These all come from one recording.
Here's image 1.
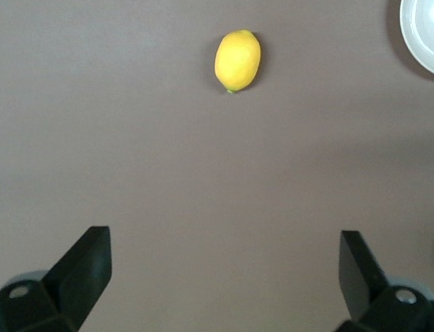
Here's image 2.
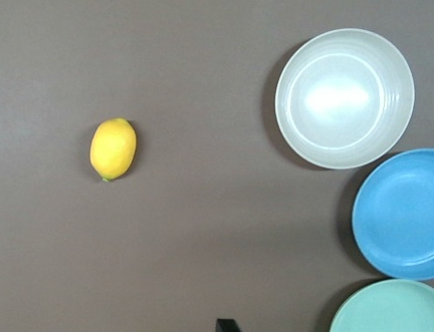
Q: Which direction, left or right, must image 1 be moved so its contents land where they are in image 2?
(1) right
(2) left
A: (2) left
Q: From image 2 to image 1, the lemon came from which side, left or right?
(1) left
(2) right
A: (1) left
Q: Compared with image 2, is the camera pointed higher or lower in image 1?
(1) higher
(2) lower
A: (2) lower
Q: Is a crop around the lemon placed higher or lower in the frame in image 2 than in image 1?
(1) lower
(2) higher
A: (1) lower
